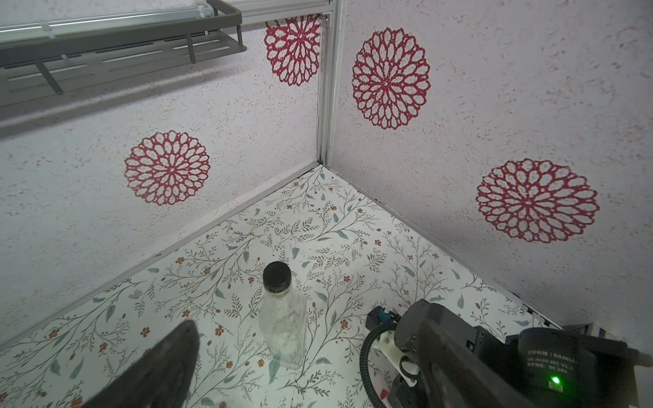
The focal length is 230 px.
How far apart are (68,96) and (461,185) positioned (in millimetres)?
737

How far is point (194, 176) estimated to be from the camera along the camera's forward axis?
1.766 ft

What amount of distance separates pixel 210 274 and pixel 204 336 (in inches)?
4.77

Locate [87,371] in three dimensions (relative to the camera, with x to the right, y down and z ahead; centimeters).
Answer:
(-38.3, 27.5, 39.1)

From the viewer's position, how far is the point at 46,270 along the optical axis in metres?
0.421

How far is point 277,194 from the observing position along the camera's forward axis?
2.235 ft

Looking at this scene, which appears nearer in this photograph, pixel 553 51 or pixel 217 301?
pixel 553 51

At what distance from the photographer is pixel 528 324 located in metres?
0.445

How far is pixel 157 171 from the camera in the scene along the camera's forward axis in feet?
1.565

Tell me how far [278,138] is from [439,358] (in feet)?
2.071

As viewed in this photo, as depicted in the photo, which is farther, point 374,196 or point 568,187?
point 374,196

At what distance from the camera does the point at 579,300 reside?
45.3 cm

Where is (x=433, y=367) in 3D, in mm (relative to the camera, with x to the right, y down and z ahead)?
(45, 57, 83)

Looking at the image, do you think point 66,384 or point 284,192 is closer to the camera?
point 66,384

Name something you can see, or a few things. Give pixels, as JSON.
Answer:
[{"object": "clear black-capped bottle", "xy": [282, 318]}]

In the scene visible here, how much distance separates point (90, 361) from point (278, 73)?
0.655 metres

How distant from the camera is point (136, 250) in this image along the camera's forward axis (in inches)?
20.61

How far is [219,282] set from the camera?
49.9 cm
